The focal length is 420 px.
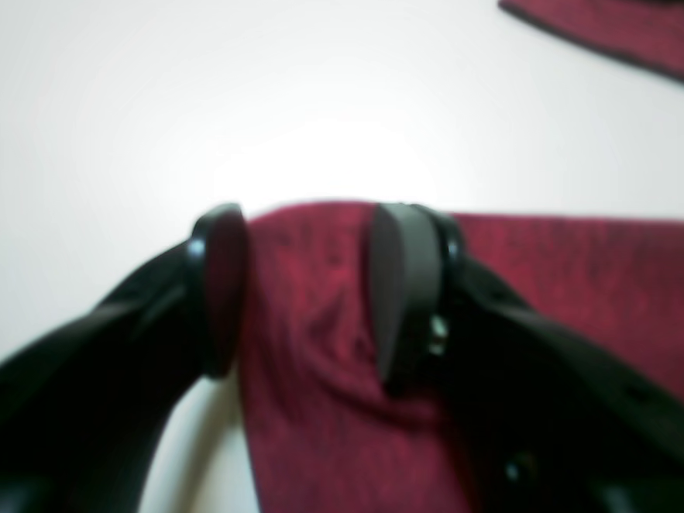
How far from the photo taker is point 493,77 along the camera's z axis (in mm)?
158

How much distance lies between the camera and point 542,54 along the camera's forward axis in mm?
160

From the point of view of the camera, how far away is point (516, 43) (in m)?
0.16

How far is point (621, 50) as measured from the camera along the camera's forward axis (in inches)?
6.17

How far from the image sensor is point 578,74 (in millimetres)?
155

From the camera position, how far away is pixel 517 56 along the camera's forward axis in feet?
0.53

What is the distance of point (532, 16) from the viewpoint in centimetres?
16.6

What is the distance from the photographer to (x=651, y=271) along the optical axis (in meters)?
0.13
